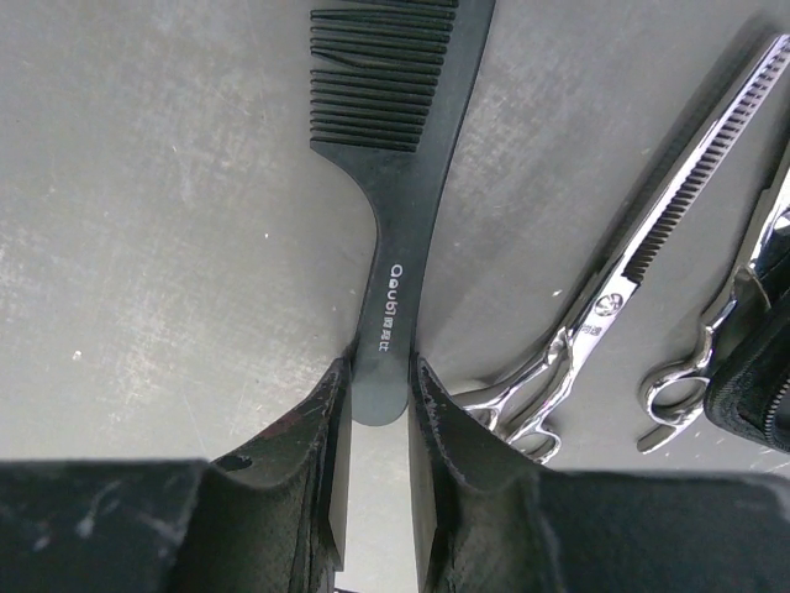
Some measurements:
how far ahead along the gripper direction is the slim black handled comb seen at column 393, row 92 2.0 centimetres
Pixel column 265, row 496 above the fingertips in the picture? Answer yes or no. no
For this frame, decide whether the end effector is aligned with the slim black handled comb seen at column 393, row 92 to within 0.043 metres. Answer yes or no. no
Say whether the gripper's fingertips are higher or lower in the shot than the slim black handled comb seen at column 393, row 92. lower
